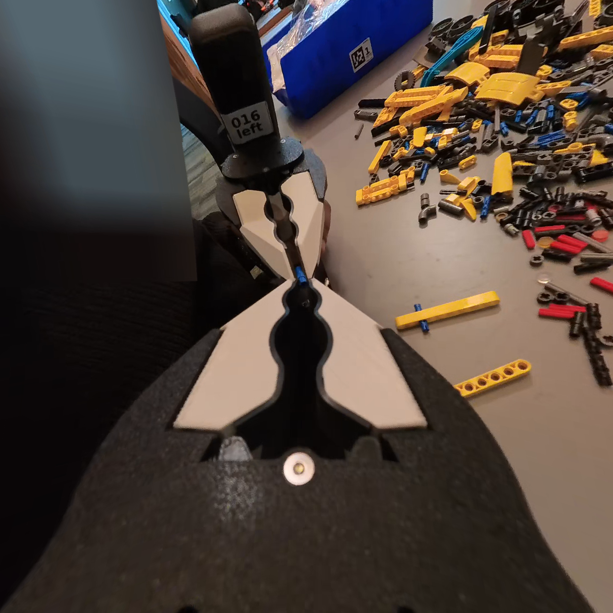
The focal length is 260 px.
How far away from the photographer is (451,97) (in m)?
0.290

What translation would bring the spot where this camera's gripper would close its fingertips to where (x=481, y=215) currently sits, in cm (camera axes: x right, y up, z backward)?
(15.0, 6.3, -6.8)

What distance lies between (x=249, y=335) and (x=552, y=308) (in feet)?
0.626

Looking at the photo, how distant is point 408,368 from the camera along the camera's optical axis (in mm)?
80

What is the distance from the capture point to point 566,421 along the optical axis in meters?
0.139

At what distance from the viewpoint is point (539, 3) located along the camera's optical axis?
305 mm

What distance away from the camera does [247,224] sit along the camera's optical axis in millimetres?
184

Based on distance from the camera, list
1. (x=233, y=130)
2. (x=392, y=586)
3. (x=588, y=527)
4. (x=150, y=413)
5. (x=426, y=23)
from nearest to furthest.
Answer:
(x=392, y=586)
(x=150, y=413)
(x=588, y=527)
(x=233, y=130)
(x=426, y=23)

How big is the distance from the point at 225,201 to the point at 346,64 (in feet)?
1.476

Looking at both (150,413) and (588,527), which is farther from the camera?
(588,527)

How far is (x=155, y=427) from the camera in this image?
0.064 meters

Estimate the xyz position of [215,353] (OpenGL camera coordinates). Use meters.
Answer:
(-0.030, -0.016, -0.085)

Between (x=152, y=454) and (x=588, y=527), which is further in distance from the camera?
(x=588, y=527)

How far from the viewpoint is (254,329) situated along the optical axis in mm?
96

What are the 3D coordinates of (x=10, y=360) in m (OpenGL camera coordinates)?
(-0.163, -0.030, -0.141)

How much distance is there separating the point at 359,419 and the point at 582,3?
520 mm

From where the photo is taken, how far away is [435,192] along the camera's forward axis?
0.861 feet

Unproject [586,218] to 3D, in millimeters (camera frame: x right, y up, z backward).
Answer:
(196, 61, -180)

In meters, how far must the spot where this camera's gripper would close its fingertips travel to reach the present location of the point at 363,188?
0.210

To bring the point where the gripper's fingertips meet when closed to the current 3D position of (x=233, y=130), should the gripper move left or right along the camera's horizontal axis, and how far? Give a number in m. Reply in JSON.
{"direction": "left", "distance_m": 0.062}

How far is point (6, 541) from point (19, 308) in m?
0.120

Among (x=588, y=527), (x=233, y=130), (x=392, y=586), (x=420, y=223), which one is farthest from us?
(x=420, y=223)

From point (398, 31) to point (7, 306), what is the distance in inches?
25.66

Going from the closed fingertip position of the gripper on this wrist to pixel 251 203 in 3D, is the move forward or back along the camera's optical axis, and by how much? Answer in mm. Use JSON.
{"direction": "forward", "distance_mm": 44}

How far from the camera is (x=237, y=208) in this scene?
7.71 inches

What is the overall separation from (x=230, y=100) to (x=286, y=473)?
243 millimetres

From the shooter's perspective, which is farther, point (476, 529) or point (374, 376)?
point (374, 376)
